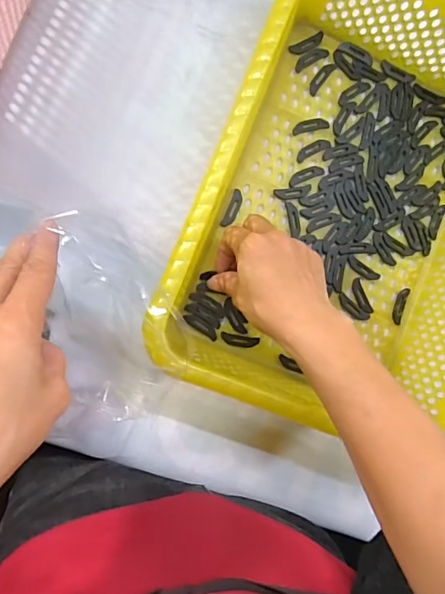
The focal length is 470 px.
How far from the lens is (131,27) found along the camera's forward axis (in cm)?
41.6

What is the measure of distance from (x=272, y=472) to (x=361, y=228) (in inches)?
9.56

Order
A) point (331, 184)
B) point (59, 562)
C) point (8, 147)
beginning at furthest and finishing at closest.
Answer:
point (331, 184) > point (8, 147) > point (59, 562)

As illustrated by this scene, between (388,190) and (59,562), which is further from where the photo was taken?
(388,190)

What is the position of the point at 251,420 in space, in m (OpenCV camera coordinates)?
(0.026, 0.113, 0.432)

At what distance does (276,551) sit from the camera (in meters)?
0.332

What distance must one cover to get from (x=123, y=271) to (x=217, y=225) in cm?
9.3

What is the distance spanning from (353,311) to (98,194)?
254 mm

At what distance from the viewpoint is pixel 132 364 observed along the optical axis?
1.358ft

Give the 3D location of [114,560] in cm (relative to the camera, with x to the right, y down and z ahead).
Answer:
(-6.8, 16.7, 29.9)

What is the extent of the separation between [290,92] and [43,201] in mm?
242

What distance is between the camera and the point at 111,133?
1.346ft

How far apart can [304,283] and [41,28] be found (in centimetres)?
31.5

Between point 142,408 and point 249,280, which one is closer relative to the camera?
point 249,280

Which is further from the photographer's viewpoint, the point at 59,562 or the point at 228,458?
the point at 228,458

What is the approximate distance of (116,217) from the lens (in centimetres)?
41.2

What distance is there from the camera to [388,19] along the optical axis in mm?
406

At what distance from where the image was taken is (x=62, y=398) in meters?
0.242

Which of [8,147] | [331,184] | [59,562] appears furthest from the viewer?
[331,184]

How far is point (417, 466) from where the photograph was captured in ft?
0.868

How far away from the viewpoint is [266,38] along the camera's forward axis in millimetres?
341

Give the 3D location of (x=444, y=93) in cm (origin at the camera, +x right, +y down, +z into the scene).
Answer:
(21.4, -19.6, 45.6)

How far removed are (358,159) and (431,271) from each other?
0.416 feet
